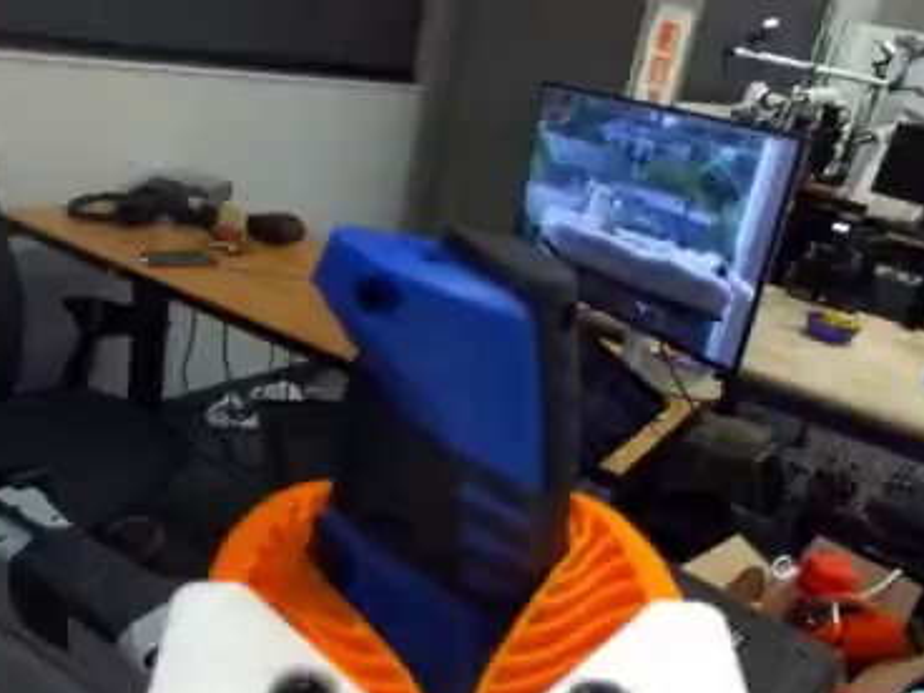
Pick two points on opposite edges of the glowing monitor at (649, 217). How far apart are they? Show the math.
Actual size ~ 31.6 cm
Opposite edges: (626, 316), (676, 109)
Size in pixels = sqrt((676 - 626)**2 + (316 - 109)**2) = 213 px
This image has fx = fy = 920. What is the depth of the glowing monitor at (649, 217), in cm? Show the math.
Distance = focal length * actual size / size in pixels = 920 * 31.6 / 213 = 136.5 cm
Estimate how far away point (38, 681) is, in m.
0.498
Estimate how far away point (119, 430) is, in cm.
185.0
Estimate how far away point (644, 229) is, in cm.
142.7
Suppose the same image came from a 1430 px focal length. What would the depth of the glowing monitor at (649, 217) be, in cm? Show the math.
Distance = focal length * actual size / size in pixels = 1430 * 31.6 / 213 = 212.2 cm
